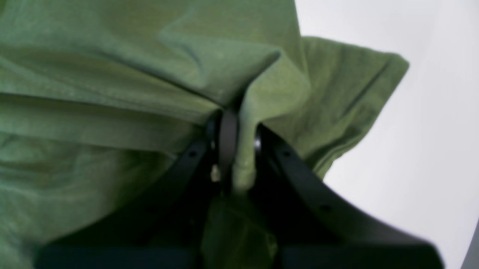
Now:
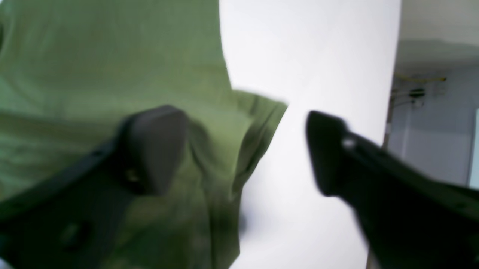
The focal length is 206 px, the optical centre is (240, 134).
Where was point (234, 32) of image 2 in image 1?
out of view
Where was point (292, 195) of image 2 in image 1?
hidden
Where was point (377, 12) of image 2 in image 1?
out of view
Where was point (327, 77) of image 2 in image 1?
[448, 61]
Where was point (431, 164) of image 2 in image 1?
out of view
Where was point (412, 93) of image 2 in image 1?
out of view
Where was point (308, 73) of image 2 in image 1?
[422, 53]
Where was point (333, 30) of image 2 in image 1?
out of view
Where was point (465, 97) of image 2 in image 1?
out of view
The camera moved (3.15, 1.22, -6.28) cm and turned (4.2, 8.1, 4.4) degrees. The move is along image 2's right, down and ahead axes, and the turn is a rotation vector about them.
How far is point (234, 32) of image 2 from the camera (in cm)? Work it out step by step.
In image 1: out of view, so can't triangulate
Estimated depth ~ 20.8 cm
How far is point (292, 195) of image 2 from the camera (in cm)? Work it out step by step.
In image 1: hidden, so can't triangulate
Estimated depth ~ 23.6 cm
